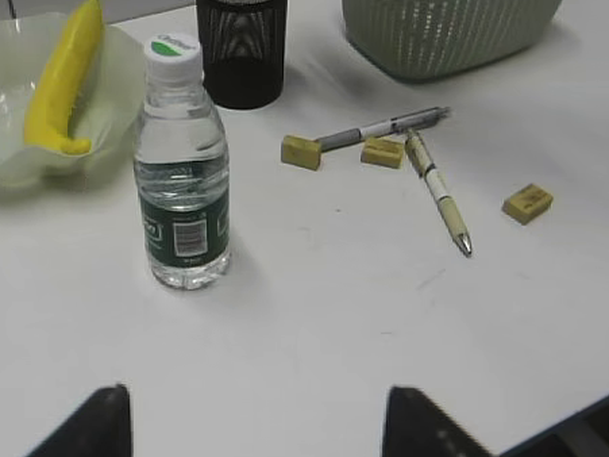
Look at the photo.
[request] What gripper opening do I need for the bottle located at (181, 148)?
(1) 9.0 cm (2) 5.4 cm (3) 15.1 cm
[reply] 2
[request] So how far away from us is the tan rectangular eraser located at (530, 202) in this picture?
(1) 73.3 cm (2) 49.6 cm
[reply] 2
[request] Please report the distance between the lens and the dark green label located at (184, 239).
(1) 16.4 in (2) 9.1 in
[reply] 1
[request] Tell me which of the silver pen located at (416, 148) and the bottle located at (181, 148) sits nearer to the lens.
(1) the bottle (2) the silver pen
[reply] 1
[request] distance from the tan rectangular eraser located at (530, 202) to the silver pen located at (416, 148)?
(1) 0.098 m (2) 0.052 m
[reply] 1
